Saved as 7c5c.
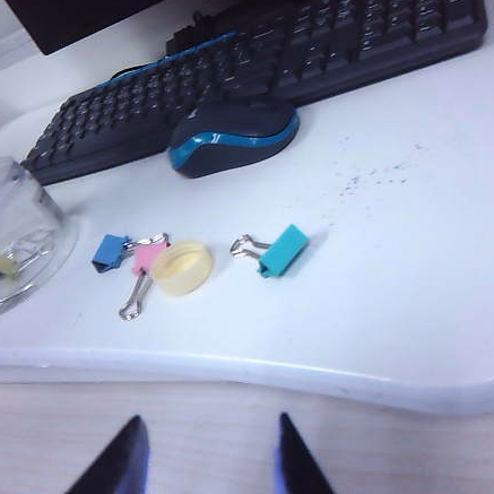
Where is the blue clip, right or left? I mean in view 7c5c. Left
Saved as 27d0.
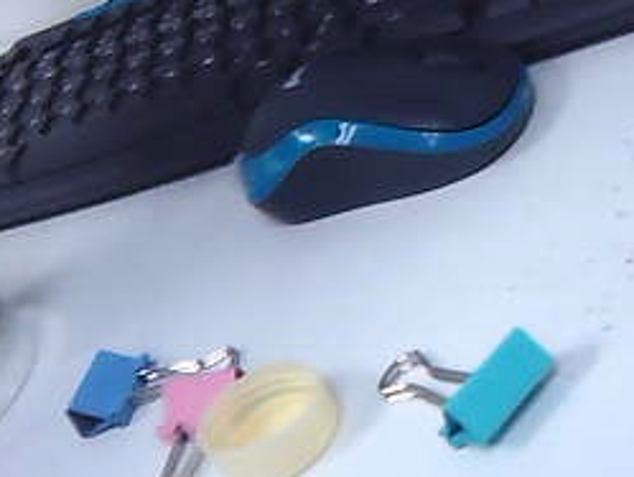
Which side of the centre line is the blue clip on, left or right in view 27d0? Left
